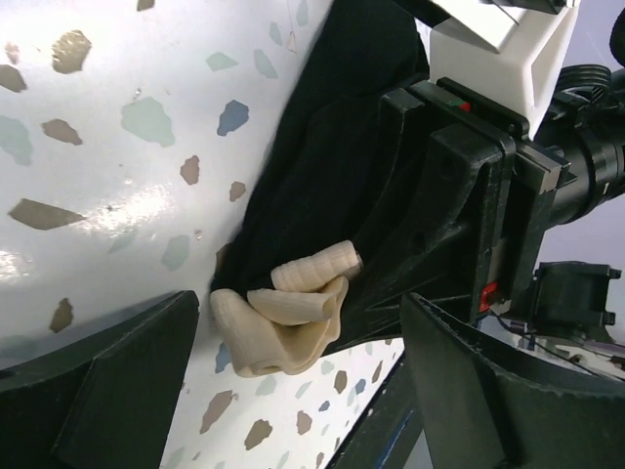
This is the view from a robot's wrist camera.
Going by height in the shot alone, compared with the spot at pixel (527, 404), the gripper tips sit higher.
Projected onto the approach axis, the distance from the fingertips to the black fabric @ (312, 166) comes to 6.7 centimetres.
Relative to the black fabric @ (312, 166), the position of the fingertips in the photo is lower.
